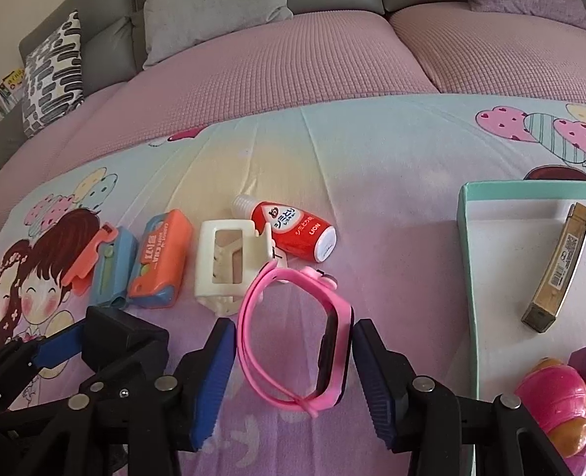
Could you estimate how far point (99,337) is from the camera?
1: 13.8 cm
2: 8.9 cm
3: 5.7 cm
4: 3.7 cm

1: 13.8 cm

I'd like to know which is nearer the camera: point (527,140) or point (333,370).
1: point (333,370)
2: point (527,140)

1: point (333,370)

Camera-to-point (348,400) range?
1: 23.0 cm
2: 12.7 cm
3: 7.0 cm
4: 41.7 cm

2: 12.7 cm

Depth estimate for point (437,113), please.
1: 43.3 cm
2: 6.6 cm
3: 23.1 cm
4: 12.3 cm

3: 23.1 cm

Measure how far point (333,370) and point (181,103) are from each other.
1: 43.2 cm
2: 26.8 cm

1: 43.2 cm

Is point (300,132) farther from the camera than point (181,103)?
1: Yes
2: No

2: No

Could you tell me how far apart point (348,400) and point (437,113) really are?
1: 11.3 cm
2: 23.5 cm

2: 23.5 cm

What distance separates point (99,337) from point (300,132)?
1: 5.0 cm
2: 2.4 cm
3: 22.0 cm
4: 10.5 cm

3: 22.0 cm

